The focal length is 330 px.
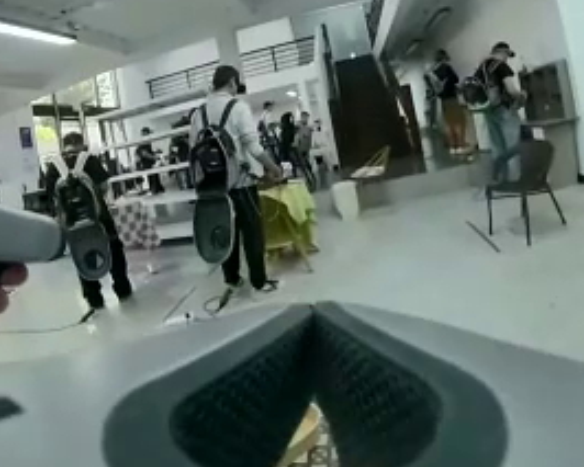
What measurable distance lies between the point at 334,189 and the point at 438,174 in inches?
50.64

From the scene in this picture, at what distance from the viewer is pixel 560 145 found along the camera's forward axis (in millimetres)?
2716

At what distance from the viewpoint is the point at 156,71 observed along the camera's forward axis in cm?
460.4

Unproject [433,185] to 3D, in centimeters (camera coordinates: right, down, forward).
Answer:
(171.6, -53.2, 380.9)

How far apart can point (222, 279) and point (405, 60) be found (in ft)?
14.975

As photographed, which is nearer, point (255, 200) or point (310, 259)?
point (255, 200)

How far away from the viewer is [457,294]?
6.128 ft

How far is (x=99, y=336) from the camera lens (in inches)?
89.26

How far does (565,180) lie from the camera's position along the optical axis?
280.2 centimetres

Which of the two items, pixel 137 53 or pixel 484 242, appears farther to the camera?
pixel 137 53

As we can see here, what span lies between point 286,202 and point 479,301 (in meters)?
1.420

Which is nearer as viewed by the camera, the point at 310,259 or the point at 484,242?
the point at 484,242

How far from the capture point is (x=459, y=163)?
12.519 ft

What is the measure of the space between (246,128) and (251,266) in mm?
986

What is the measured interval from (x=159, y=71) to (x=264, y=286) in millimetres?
4018

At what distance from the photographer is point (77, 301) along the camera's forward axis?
115.05 inches

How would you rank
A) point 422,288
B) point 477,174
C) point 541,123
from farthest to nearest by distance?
1. point 477,174
2. point 541,123
3. point 422,288

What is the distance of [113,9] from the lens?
2.846 metres

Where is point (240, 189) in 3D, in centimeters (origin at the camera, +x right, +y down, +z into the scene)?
(-35.6, -29.3, 227.0)

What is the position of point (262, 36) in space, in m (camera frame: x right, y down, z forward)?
(-0.518, -3.122, 4.666)

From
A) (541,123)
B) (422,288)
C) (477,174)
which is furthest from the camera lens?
(477,174)

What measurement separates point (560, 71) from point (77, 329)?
15.943 feet

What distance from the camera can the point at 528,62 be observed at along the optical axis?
2955 millimetres
